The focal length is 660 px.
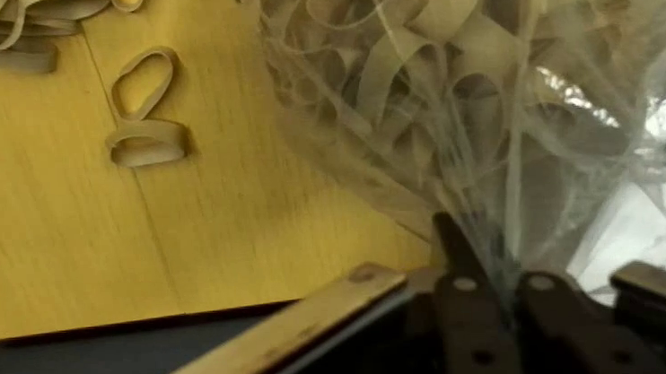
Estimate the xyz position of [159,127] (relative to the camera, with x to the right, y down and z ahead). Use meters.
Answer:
(-0.109, -0.037, 0.420)

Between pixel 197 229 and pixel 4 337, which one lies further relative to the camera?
pixel 4 337

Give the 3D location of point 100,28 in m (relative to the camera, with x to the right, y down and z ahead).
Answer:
(-0.135, -0.092, 0.388)

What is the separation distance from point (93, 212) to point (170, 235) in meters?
0.05

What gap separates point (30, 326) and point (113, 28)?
10.07 inches

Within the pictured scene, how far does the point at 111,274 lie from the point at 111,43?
7.05 inches

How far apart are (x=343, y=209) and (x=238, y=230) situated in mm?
76

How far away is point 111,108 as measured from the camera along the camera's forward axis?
416 mm

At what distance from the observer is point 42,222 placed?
0.46m

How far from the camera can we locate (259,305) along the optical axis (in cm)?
51.0

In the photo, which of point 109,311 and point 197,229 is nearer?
point 197,229

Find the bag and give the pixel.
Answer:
(402,27)

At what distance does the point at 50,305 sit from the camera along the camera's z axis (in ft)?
1.65

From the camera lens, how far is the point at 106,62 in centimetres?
40.0

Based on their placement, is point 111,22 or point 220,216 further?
point 220,216

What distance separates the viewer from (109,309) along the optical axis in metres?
0.51

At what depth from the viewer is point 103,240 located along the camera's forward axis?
0.47 meters

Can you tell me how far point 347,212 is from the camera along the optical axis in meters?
0.46
